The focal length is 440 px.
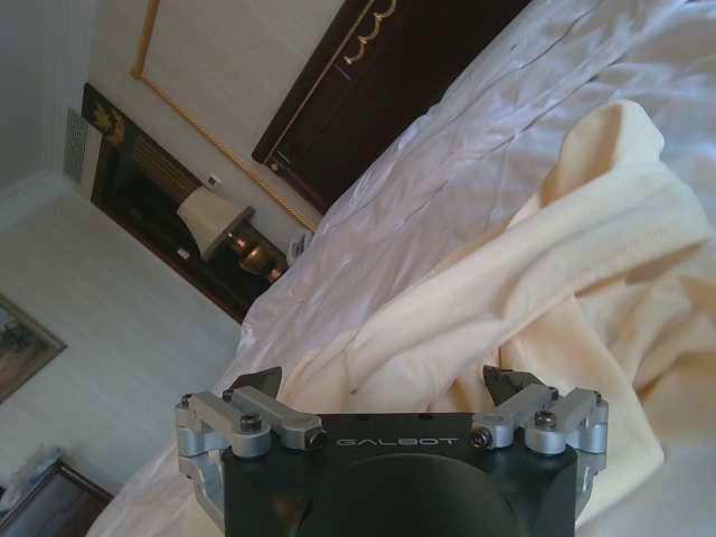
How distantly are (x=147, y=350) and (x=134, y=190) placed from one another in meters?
1.275

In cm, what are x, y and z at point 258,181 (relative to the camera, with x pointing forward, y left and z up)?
(260.6, 60.0, 54.9)

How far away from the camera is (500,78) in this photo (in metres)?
0.821

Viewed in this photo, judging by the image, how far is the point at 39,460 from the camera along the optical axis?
2.415 m

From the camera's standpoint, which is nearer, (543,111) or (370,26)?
(543,111)

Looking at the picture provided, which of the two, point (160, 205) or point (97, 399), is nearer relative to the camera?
point (97, 399)

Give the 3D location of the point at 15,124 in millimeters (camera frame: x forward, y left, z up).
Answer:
(2832, 2241, 972)

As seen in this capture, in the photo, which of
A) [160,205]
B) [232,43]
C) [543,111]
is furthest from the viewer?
[160,205]

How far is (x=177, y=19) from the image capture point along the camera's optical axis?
6.972ft

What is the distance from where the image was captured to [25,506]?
2.283m

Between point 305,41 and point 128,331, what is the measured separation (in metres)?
2.550

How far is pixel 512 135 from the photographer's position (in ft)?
2.121

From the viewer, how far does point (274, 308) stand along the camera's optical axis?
1.495 meters

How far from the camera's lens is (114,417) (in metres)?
3.066

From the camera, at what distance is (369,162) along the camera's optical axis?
2142mm

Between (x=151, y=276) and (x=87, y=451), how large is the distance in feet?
4.468

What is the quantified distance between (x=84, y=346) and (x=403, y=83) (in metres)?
2.858

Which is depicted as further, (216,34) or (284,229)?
(284,229)

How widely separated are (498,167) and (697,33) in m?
0.248

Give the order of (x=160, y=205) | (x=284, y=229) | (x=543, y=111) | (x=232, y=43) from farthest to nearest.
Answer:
(x=160, y=205)
(x=284, y=229)
(x=232, y=43)
(x=543, y=111)

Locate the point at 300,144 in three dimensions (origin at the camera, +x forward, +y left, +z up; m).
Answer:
(2.247, 0.307, 0.662)

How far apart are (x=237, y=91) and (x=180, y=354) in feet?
7.078

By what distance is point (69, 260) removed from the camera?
3.326 metres
